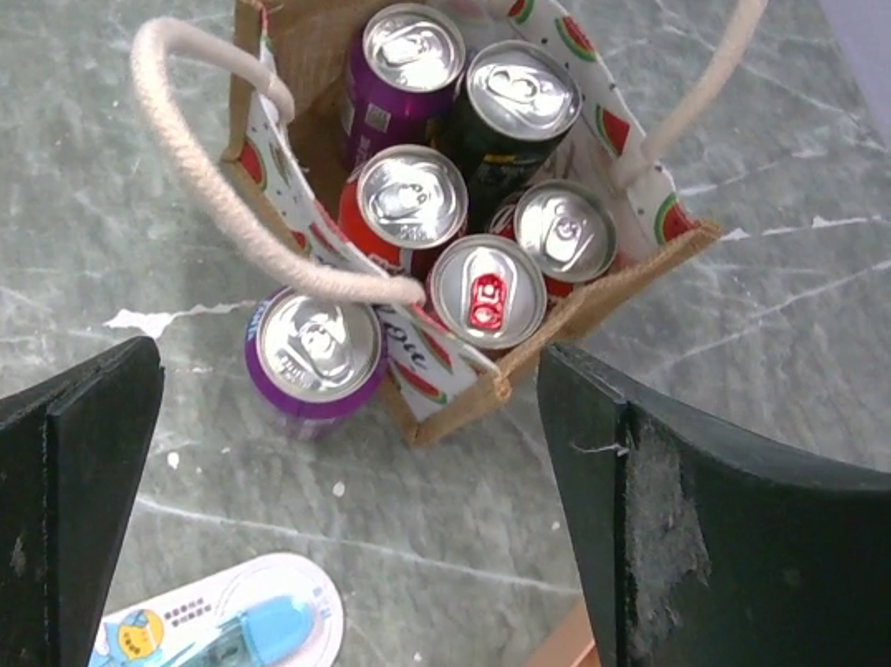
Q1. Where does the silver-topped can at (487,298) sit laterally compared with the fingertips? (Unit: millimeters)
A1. right: 52 mm

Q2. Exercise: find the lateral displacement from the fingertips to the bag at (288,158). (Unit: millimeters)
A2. left: 33 mm

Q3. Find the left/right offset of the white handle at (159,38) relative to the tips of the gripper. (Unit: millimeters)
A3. left: 60 mm

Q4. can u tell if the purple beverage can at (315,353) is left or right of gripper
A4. left

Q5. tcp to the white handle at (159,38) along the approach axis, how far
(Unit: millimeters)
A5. 93 mm

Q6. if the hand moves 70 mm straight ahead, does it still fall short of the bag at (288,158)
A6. yes

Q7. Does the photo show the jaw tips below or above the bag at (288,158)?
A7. below

